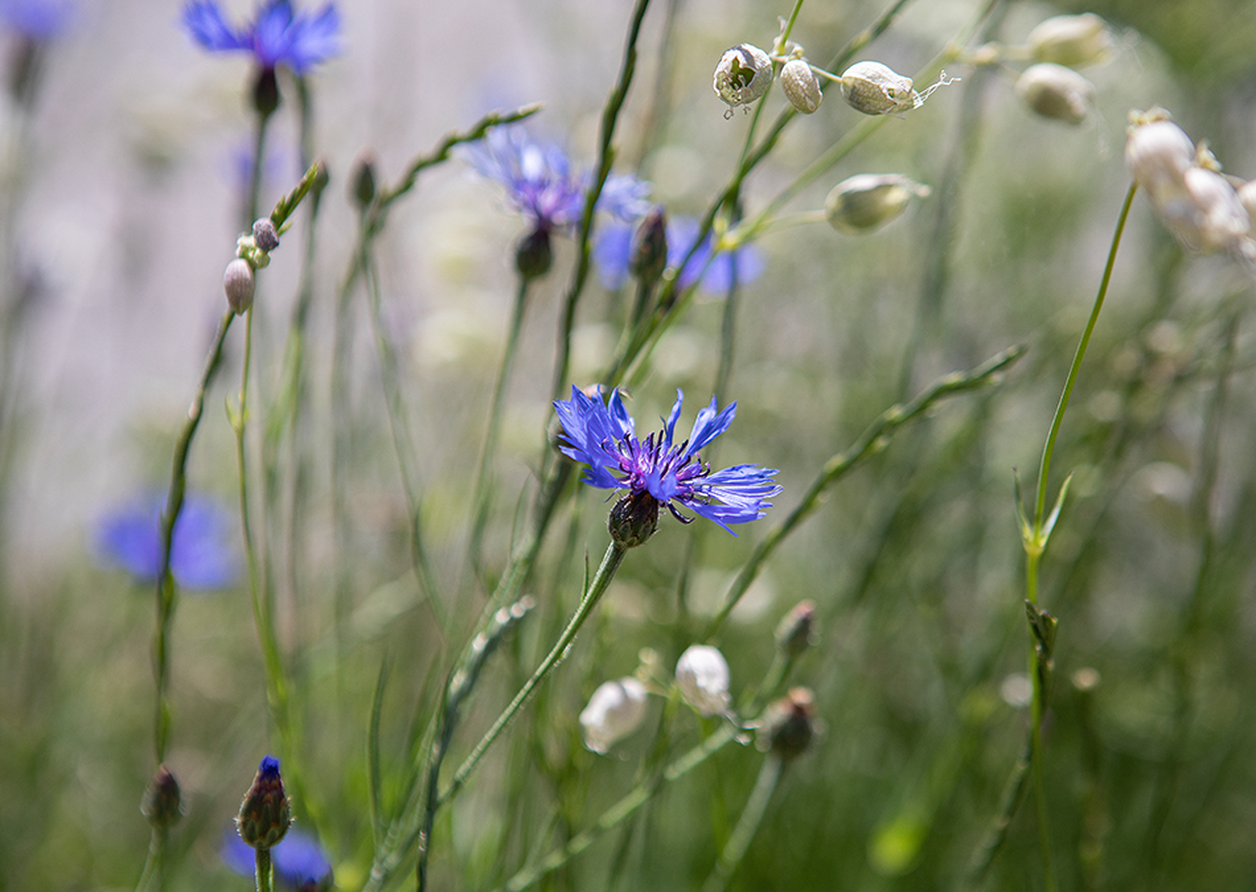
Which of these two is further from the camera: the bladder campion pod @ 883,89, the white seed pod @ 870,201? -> the white seed pod
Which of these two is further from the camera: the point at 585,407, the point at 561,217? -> the point at 561,217
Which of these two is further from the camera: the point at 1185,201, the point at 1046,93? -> the point at 1046,93
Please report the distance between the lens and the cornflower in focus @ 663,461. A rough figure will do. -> 0.22 meters
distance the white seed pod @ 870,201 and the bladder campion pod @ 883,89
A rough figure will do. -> 0.04 meters
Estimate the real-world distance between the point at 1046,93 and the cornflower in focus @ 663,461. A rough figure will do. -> 0.10 meters
